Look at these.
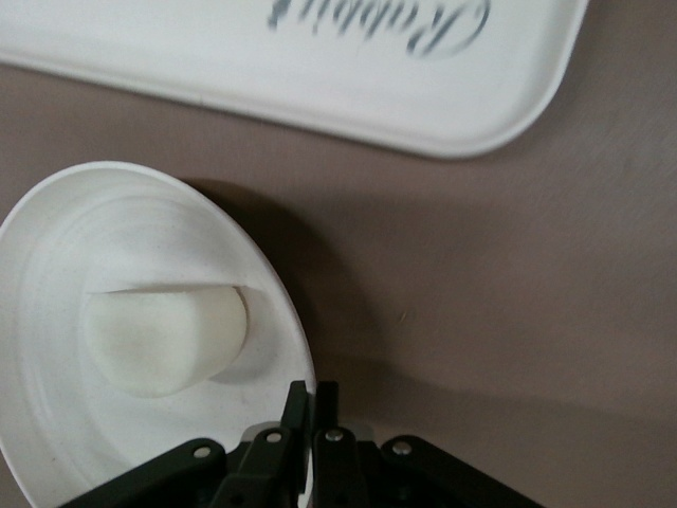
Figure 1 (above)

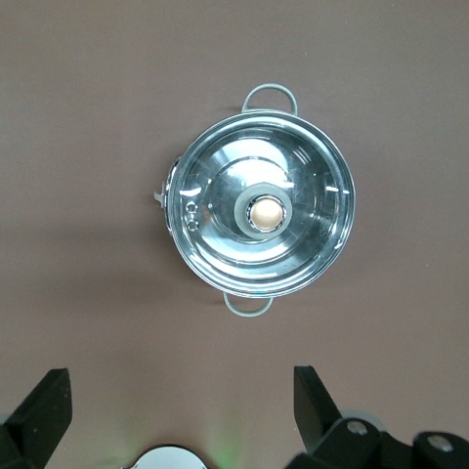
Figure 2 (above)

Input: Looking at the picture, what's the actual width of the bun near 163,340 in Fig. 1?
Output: Just about 0.040 meters.
